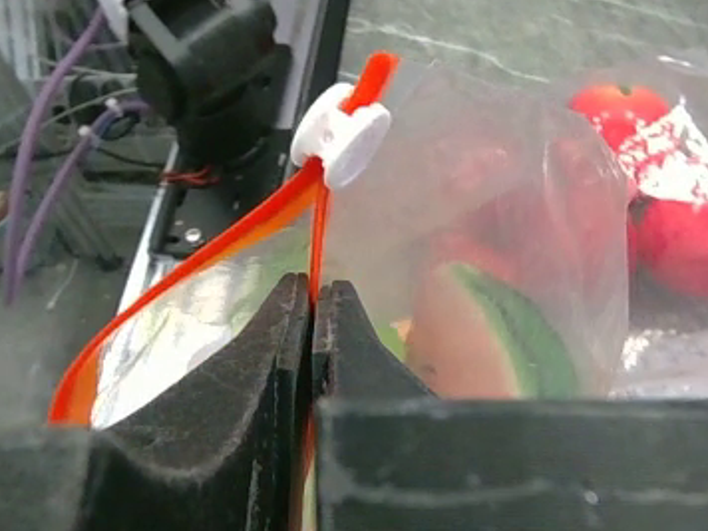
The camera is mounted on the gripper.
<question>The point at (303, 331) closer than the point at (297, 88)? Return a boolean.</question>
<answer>True</answer>
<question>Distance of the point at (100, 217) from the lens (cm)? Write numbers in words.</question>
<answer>One hundred thirty-eight centimetres.</answer>
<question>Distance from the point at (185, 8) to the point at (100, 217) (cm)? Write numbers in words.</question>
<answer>Ninety-nine centimetres.</answer>
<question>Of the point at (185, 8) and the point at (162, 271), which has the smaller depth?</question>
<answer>The point at (185, 8).</answer>
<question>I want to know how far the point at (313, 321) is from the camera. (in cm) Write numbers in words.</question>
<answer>Twelve centimetres.</answer>
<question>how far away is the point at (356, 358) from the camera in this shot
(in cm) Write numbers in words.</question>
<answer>Ten centimetres.</answer>
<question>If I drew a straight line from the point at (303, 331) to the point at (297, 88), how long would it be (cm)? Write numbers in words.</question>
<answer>Fifty-two centimetres.</answer>
